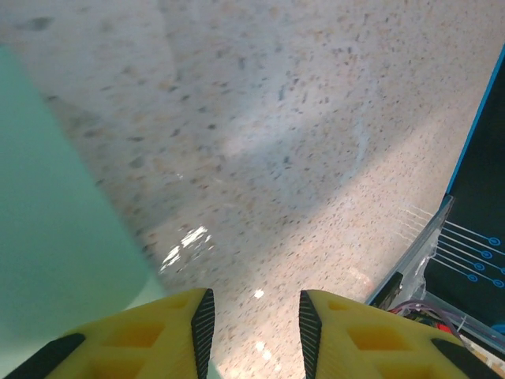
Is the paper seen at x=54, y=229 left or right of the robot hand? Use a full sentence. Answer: The side of the gripper that the paper seen at x=54, y=229 is on is the left.
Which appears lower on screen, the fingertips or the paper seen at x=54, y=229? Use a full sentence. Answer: In the photo, the fingertips appear lower than the paper seen at x=54, y=229.
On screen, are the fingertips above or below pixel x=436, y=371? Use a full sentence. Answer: The fingertips appear above pixel x=436, y=371 in the photo.
